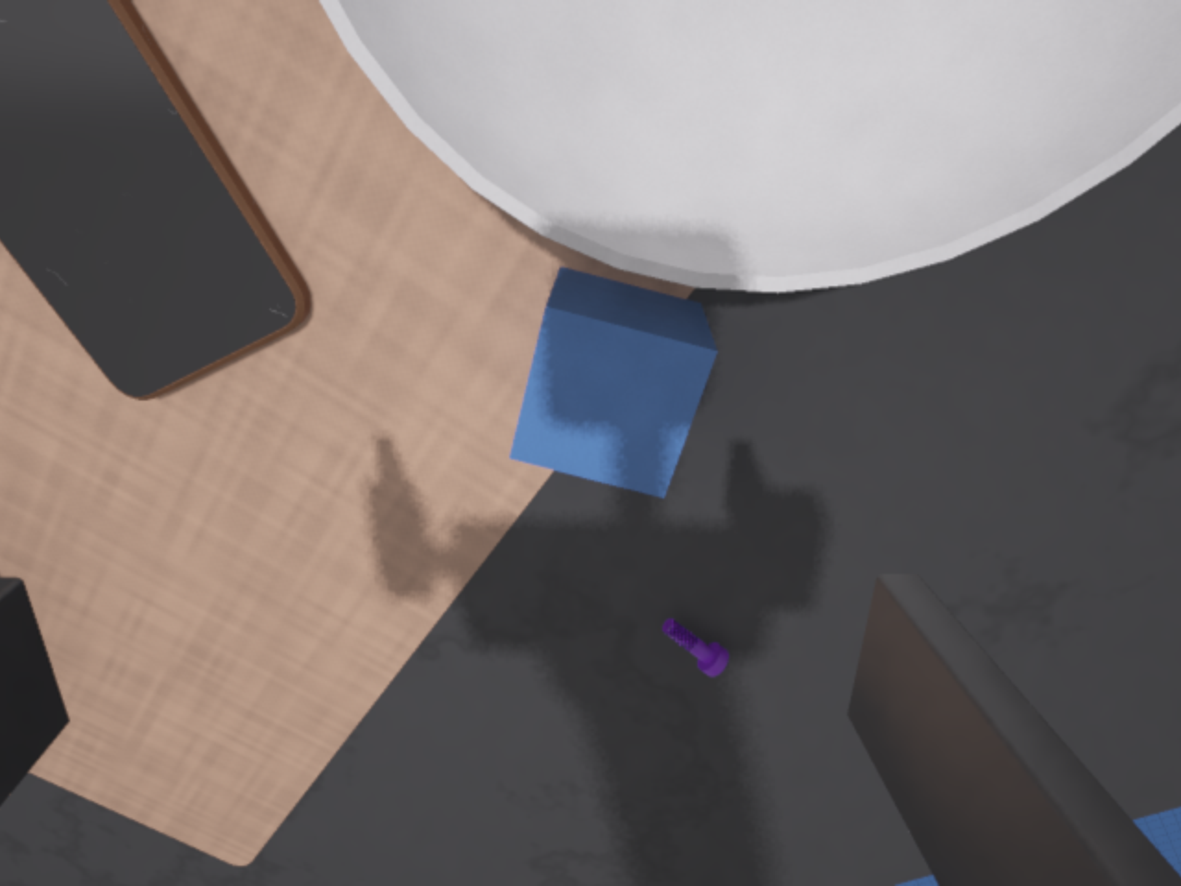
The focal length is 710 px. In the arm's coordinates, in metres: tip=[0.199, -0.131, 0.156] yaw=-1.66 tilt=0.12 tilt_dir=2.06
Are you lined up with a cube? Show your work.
Cube: at (613, 383)
Going straight down, the gripper lands at: (539, 379)
Error right in the picture ~ 0.019 m
Error up in the picture ~ 0.001 m
Picture right, in the arm's axes = (cos(yaw), sin(yaw)) = (cos(-1.66), sin(-1.66)) = (-0.089, -0.996)
Picture up, in the arm's axes = (-sin(yaw), cos(yaw)) = (0.996, -0.089)
Move = error right * picture right + error up * picture up = 0.019 * (-0.089, -0.996) + 0.001 * (0.996, -0.089) = (-0.001, -0.019) m
New position = tip + move = (0.199, -0.131) + (-0.001, -0.019) = (0.198, -0.150) m
Distance to move = sqrt((-0.001)**2 + (-0.019)**2) = 0.019 m
Lined up (within 0.02 m)? 0.019 < 0.02, so yes
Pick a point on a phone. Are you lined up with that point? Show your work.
Phone: at (87, 176)
Going straight down, the gripper lands at: (539, 379)
Error right in the picture ~ -0.128 m
Error up in the picture ~ 0.042 m
Picture right, in the arm's axes = (cos(yaw), sin(yaw)) = (cos(-1.66), sin(-1.66)) = (-0.089, -0.996)
Picture up, in the arm's axes = (-sin(yaw), cos(yaw)) = (0.996, -0.089)
Move = error right * picture right + error up * picture up = -0.128 * (-0.089, -0.996) + 0.042 * (0.996, -0.089) = (0.053, 0.124) m
New position = tip + move = (0.199, -0.131) + (0.053, 0.124) = (0.252, -0.007) m
Distance to move = sqrt(0.053**2 + 0.124**2) = 0.135 m
Lined up (within 0.02 m)? 0.135 >= 0.02, so no
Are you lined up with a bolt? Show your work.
Bolt: at (696, 646)
Going straight down, the gripper lands at: (539, 379)
Error right in the picture ~ 0.052 m
Error up in the picture ~ -0.113 m
Picture right, in the arm's axes = (cos(yaw), sin(yaw)) = (cos(-1.66), sin(-1.66)) = (-0.089, -0.996)
Picture up, in the arm's axes = (-sin(yaw), cos(yaw)) = (0.996, -0.089)
Move = error right * picture right + error up * picture up = 0.052 * (-0.089, -0.996) + (-0.113) * (0.996, -0.089) = (-0.117, -0.042) m
New position = tip + move = (0.199, -0.131) + (-0.117, -0.042) = (0.082, -0.173) m
Distance to move = sqrt((-0.117)**2 + (-0.042)**2) = 0.124 m
Lined up (within 0.02 m)? 0.124 >= 0.02, so no
